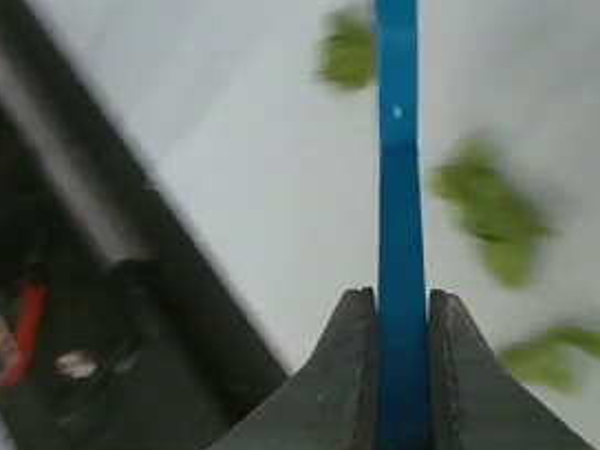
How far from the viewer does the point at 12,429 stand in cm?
47.5

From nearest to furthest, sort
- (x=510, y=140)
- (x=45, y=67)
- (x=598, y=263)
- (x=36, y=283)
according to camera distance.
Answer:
(x=598, y=263), (x=510, y=140), (x=36, y=283), (x=45, y=67)

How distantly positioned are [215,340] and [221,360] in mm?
10

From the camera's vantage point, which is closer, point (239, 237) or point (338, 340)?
point (338, 340)

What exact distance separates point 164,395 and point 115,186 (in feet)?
0.383

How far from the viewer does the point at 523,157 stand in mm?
342

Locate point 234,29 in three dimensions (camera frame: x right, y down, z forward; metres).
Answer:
(-0.032, -0.098, 0.428)

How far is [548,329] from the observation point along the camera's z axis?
0.330 metres

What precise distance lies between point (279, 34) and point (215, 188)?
81 millimetres

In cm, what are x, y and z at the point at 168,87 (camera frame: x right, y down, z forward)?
(-6.7, -7.2, 44.7)

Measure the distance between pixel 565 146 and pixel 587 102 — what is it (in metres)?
0.020

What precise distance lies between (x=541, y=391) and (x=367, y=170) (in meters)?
0.123

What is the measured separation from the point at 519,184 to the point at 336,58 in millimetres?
107

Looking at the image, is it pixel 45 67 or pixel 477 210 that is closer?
pixel 477 210

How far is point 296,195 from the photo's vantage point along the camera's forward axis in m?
0.400

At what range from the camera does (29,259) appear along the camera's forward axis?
0.460 meters

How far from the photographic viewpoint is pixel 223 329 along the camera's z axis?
1.386 ft

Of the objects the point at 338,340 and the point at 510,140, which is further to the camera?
the point at 510,140

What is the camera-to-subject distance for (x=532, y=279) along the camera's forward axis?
13.20 inches

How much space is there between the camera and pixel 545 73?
34.0 cm

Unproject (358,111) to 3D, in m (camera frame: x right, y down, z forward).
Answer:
(0.026, -0.053, 0.386)

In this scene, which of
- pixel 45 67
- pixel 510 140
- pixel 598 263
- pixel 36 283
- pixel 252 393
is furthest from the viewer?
pixel 45 67

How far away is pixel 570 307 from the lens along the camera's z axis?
327mm
